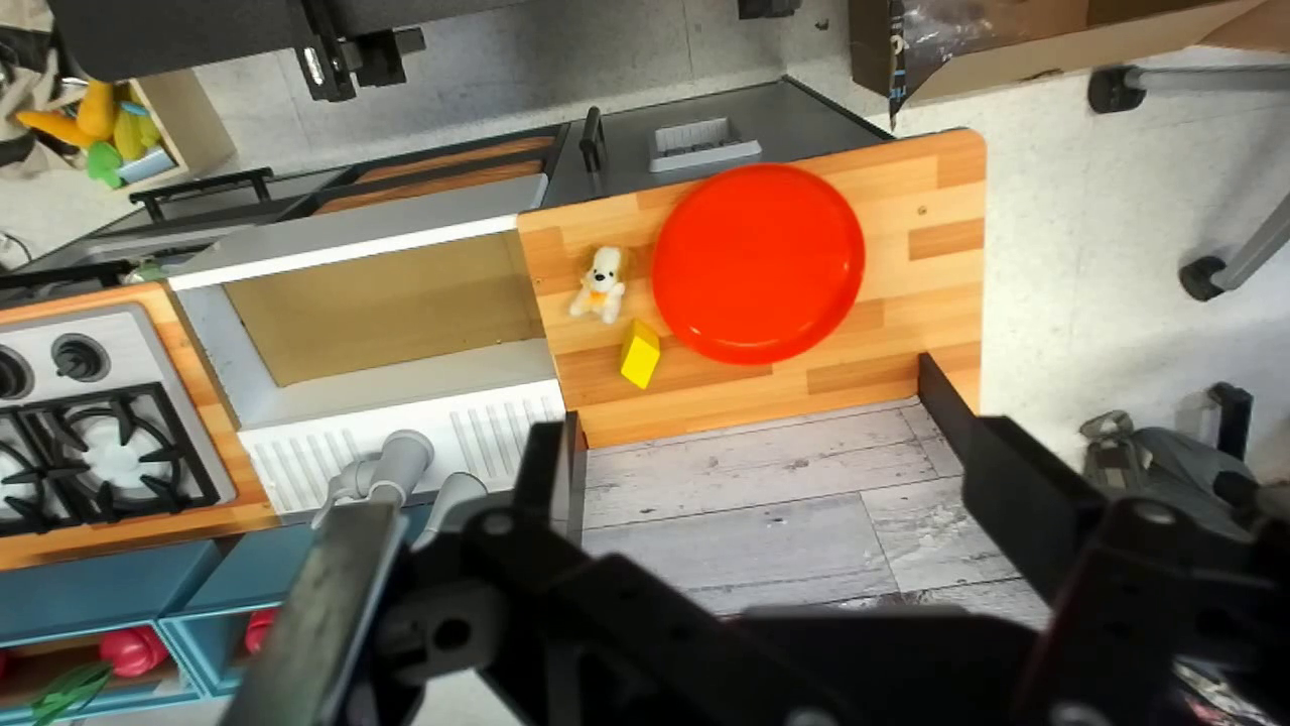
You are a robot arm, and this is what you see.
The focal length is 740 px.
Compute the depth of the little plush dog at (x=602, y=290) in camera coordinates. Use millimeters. About 632 millimeters
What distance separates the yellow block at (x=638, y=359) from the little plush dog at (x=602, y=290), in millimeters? About 67 millimeters
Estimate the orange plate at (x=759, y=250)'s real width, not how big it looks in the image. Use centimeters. About 17.7 centimeters
